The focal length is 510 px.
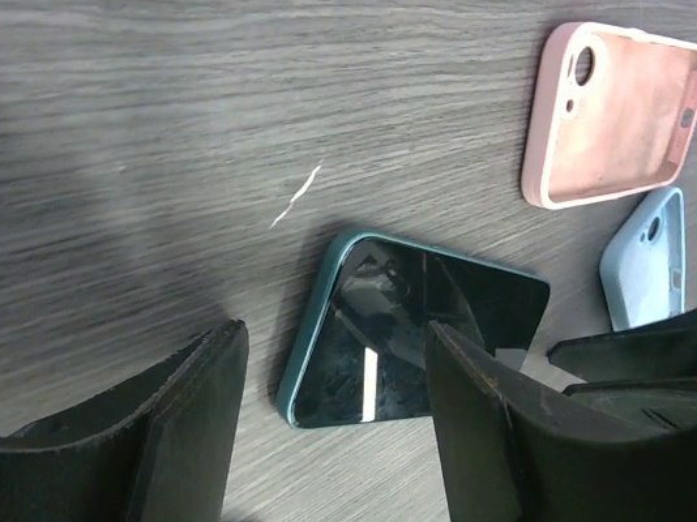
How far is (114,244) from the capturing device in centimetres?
12.3

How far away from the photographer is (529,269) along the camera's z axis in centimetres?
25.0

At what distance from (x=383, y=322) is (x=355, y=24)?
0.097m

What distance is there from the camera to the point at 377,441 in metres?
0.216

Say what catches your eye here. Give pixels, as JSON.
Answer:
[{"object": "phone", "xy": [428, 315]}]

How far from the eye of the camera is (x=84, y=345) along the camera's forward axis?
12.6 centimetres

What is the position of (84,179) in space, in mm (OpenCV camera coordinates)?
(-60, -18, 115)

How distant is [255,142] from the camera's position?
13.9 centimetres

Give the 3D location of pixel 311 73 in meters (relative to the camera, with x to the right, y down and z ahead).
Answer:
(-0.010, -0.052, 0.143)

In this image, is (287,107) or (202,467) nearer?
(202,467)

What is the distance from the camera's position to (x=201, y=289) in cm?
14.2

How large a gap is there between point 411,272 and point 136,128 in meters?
0.103

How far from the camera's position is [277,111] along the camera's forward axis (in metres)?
0.140

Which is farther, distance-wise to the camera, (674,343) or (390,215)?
(674,343)

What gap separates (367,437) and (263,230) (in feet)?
0.352

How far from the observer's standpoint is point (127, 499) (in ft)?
0.215

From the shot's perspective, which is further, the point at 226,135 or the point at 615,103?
the point at 615,103

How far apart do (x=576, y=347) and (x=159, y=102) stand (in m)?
0.249
